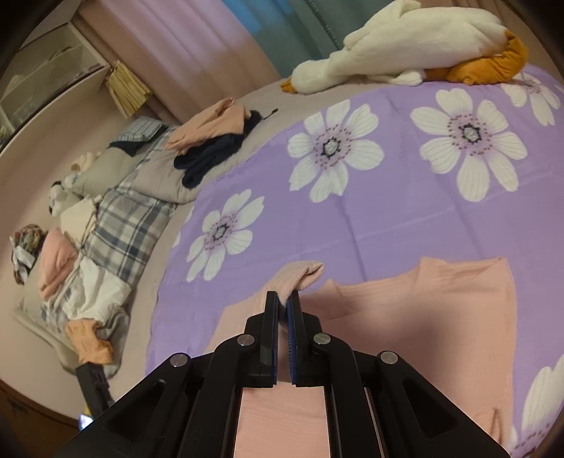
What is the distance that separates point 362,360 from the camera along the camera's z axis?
0.218 feet

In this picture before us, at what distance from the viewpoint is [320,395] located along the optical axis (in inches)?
7.61

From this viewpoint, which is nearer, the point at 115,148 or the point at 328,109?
the point at 328,109

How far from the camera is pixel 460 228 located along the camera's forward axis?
21.1 cm

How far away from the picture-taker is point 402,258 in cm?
24.5

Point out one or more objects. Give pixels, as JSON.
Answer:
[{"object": "white plush duck", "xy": [394, 49]}]

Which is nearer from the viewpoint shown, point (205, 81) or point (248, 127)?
point (248, 127)

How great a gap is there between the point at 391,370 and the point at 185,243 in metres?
0.61

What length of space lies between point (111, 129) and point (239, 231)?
1419 millimetres

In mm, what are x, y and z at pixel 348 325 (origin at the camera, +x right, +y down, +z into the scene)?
(76, 94, 226)

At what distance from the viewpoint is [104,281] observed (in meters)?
0.55

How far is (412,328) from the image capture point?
0.601 ft

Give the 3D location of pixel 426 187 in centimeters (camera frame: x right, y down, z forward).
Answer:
(21.6, -8.3, 26.6)

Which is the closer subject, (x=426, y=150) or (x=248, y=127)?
(x=426, y=150)

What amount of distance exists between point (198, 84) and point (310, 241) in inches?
52.45

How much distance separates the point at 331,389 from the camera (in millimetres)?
52

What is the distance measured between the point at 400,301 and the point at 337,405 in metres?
0.20

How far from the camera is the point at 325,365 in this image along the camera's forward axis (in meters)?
0.07
